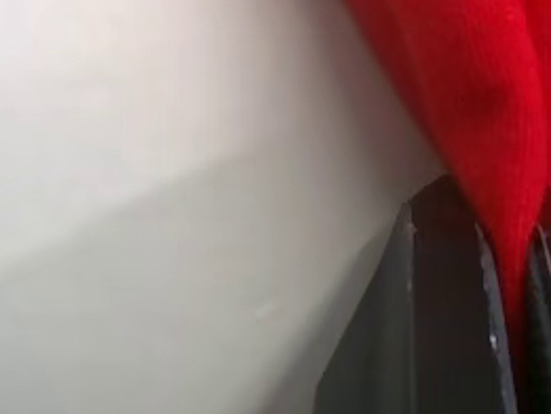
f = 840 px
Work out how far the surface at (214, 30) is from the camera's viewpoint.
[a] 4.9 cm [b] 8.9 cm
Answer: [b]
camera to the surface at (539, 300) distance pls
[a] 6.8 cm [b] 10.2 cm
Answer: [a]
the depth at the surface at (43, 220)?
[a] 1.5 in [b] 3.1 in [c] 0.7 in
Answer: [b]
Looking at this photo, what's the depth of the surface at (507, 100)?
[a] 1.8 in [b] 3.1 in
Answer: [b]
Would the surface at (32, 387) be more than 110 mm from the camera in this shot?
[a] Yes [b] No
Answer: [b]
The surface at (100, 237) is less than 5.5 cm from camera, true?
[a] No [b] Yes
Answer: [a]
